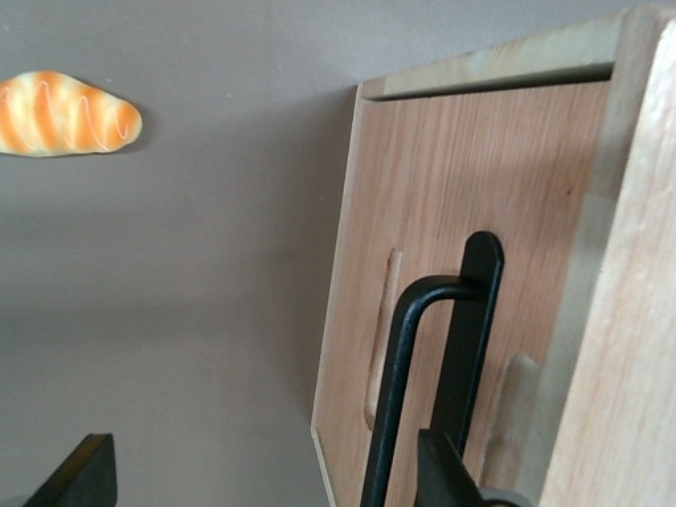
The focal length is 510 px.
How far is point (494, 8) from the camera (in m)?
0.441
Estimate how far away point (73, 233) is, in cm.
43.8
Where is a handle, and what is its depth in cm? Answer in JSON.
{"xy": [472, 289], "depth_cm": 21.2}
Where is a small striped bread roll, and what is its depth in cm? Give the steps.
Pixel: (37, 114)
Edges: (44, 72), (44, 155)
Apparent span = 155 - 72 = 83 px
Actual span ≈ 6.2 cm
Depth = focal length · actual span / apparent span = 510 · 6.2 / 83 = 38.1 cm
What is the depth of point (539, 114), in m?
0.182
